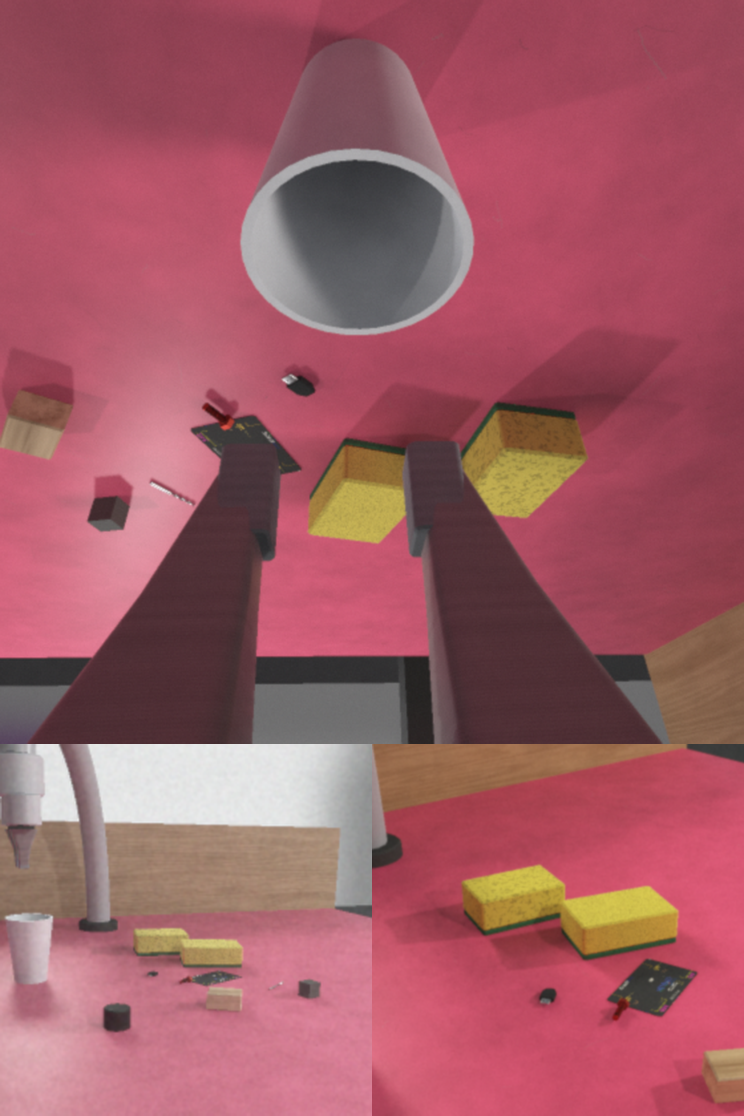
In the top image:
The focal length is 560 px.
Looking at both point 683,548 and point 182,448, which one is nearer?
point 182,448

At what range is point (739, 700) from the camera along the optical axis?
782 millimetres

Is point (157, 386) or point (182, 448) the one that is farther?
point (182, 448)

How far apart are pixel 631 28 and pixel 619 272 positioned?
0.413ft

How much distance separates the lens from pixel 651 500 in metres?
0.53

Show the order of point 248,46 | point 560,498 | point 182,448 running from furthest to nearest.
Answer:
point 560,498 → point 182,448 → point 248,46

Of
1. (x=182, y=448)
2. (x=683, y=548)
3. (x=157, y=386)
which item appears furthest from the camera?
(x=683, y=548)

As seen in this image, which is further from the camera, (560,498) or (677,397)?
(560,498)

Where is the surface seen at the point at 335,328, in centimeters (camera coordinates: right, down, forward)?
(-1.3, -1.5, 19.5)

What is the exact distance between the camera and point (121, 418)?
1.335 ft

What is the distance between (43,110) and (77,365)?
17.2 centimetres

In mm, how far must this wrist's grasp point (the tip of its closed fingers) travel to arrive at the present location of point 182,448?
356

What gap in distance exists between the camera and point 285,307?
0.613 ft

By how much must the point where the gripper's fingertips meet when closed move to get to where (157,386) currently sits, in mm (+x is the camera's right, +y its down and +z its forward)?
(-138, -8, 263)

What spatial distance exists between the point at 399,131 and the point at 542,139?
0.386ft

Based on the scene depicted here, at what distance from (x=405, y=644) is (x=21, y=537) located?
1.995 ft

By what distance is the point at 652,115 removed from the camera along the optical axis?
23.9cm

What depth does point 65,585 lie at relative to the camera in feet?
2.21

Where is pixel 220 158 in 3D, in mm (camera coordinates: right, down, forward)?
(-68, -95, 251)

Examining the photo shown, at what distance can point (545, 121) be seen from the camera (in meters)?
0.24

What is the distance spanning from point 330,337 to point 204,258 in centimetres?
8.7

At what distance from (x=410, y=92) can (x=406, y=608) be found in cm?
72.1

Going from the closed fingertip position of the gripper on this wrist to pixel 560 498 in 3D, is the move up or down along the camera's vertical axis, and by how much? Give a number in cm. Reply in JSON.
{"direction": "down", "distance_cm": 9.9}

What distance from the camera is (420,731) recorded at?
1.47 metres

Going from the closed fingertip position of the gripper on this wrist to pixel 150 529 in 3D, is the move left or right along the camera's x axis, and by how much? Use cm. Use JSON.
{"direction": "left", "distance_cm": 21.2}

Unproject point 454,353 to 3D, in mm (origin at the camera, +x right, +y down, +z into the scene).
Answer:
(52, -11, 358)

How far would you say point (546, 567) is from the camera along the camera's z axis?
0.66 metres
